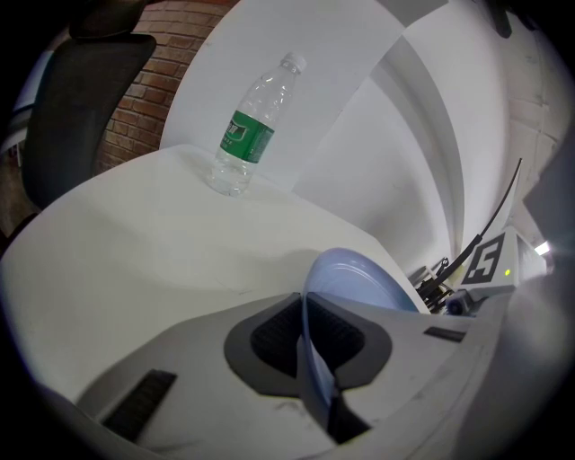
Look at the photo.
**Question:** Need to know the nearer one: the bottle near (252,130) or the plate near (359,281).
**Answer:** the bottle

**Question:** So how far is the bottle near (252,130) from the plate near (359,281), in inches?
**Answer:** approximately 10.1in

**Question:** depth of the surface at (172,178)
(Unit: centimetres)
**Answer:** approximately 15.3cm

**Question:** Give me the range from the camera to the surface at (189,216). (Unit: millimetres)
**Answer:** approximately 130mm

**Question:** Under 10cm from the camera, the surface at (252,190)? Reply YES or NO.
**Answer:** NO

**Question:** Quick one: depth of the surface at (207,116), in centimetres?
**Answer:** approximately 24.4cm

